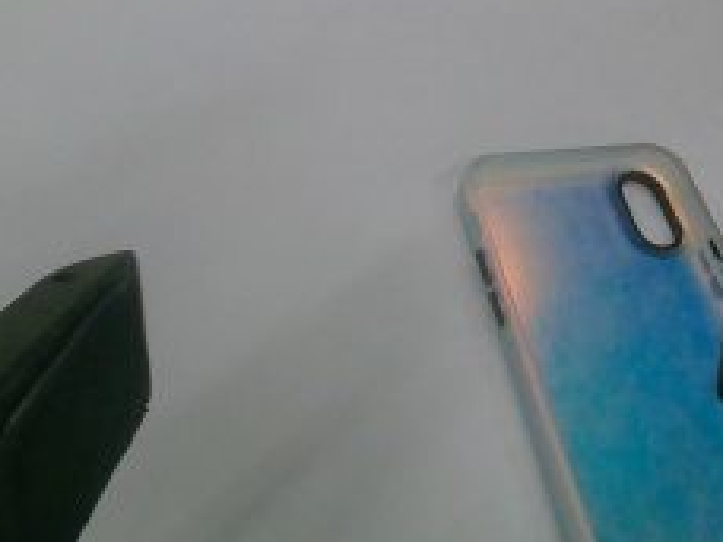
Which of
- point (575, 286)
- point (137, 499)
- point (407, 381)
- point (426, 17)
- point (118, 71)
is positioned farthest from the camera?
point (426, 17)

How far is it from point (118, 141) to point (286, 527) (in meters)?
0.12

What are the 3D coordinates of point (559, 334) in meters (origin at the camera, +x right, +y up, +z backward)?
(0.054, -0.017, -0.189)

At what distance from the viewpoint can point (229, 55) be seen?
0.23 m

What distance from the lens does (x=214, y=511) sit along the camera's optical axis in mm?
156

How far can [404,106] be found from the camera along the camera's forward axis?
0.746 ft

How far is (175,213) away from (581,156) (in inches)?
5.14

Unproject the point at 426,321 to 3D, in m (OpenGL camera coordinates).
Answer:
(0.018, -0.014, -0.187)

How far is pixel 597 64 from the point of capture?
250mm

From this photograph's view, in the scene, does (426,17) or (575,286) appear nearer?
(575,286)

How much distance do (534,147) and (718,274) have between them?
6.8 centimetres

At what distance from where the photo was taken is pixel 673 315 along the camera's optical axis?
0.647 ft

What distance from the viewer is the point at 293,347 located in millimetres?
179

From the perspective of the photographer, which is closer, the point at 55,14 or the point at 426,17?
the point at 55,14

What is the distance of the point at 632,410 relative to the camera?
0.591 feet

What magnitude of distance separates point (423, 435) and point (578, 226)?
0.276 feet

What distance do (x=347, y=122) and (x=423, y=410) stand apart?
0.318ft

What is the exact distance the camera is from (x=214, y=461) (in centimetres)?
16.2

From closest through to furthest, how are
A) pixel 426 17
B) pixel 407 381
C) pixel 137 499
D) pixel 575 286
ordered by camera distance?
pixel 137 499, pixel 407 381, pixel 575 286, pixel 426 17

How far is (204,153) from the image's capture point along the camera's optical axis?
0.21 m

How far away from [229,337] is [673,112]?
0.17 m

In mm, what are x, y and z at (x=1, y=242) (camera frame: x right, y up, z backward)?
(-96, 8, -183)
